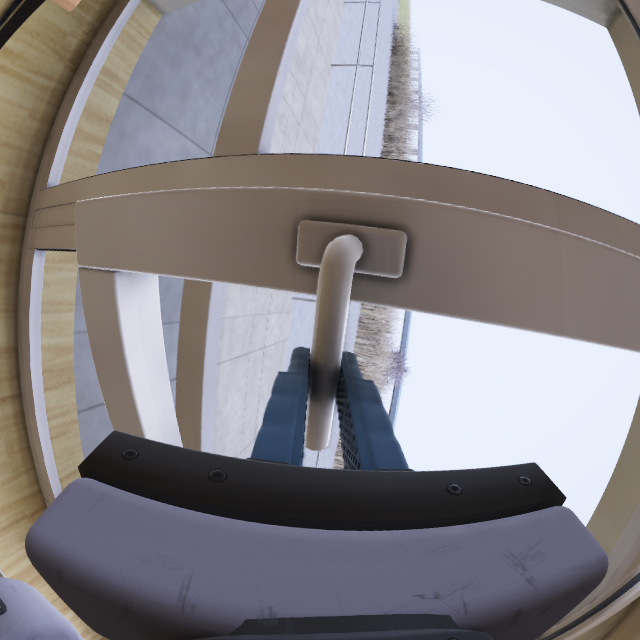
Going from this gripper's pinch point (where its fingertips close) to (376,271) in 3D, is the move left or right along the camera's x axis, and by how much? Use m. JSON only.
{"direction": "right", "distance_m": 0.033}

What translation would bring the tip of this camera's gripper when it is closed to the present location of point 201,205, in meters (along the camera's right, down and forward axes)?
(-0.092, -0.118, 0.009)

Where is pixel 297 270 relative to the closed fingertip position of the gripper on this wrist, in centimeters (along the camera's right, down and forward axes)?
(-1.7, -6.5, 0.7)

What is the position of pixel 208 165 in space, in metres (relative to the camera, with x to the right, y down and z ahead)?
(-0.238, -0.330, 0.579)

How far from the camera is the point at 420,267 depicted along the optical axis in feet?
0.63

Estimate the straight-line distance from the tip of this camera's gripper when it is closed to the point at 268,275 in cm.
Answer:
7.5

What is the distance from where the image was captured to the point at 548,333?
18.0cm

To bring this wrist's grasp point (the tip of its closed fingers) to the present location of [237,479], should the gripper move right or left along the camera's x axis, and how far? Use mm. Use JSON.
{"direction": "left", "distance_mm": 21}

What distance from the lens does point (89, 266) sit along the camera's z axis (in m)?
0.27

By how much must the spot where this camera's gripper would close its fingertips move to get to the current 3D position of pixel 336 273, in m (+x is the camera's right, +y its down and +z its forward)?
(0.006, -0.054, -0.052)

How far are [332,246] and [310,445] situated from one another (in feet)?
0.41

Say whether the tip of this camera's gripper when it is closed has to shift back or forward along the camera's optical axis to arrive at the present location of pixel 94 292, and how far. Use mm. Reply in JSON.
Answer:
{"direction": "forward", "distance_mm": 72}

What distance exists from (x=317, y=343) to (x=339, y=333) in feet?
0.04

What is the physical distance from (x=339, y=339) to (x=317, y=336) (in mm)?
12

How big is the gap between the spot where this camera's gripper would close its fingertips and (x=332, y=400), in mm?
30

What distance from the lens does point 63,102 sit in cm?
73.6

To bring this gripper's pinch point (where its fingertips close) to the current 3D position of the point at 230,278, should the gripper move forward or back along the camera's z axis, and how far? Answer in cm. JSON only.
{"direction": "forward", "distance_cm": 2.3}

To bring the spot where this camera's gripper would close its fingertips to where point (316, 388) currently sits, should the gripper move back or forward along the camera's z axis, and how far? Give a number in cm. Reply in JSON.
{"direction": "back", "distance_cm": 2.9}

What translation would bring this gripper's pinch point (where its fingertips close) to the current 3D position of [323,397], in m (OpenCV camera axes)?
(0.000, 0.014, -0.028)

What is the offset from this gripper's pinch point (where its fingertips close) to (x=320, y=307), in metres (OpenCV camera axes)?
(-0.002, -0.037, -0.045)
